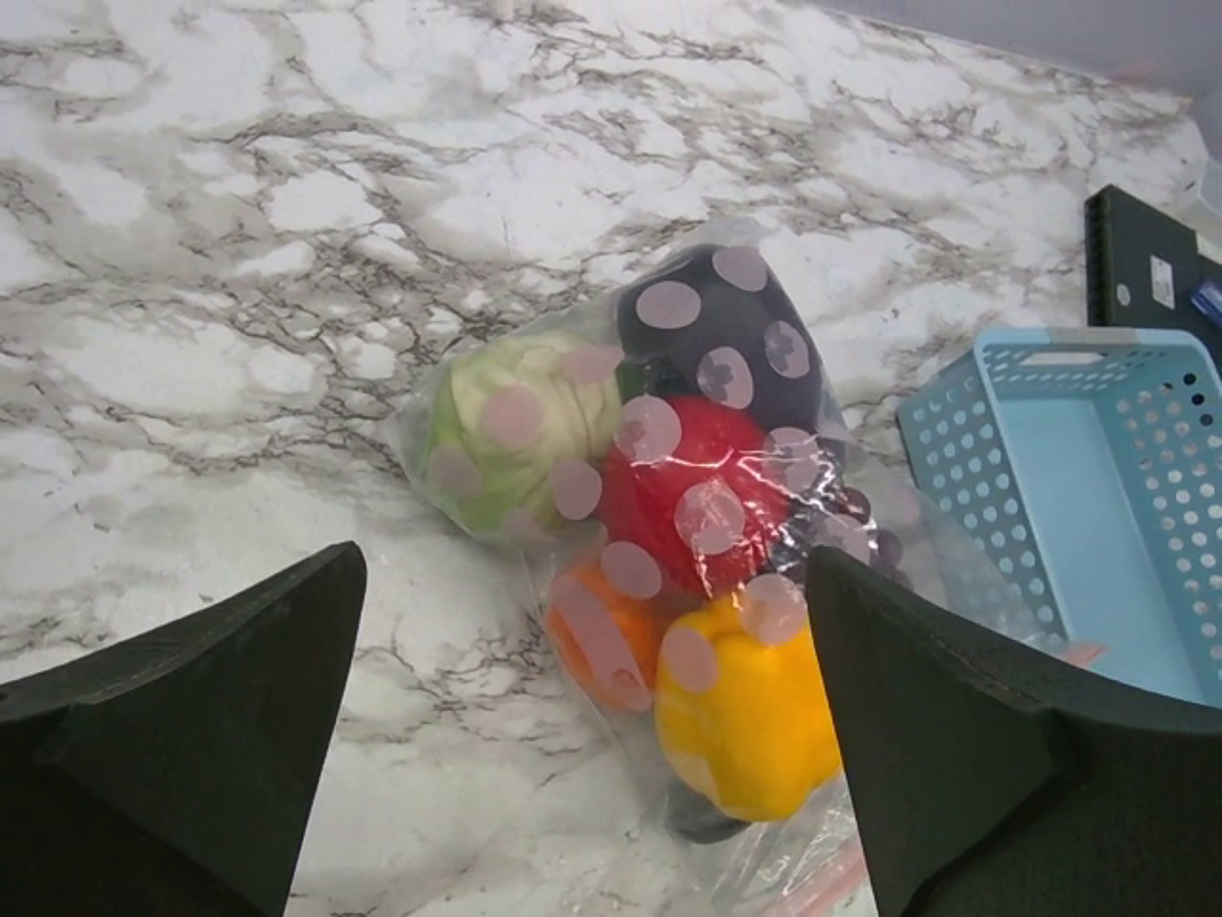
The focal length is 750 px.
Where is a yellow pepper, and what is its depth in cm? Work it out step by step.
Location: (739, 707)
Opposite edges: (714, 601), (767, 820)
Size in pixels = √((767 - 714)² + (820 - 601)²) = 225 px
Actual size ≈ 9.1 cm
Depth = focal length × actual size / size in pixels = 750 × 9.1 / 225 = 30.3 cm
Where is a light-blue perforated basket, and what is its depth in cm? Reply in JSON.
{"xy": [1066, 444], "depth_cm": 54.1}
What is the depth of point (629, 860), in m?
0.354
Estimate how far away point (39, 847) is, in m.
0.066
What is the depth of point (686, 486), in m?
0.277
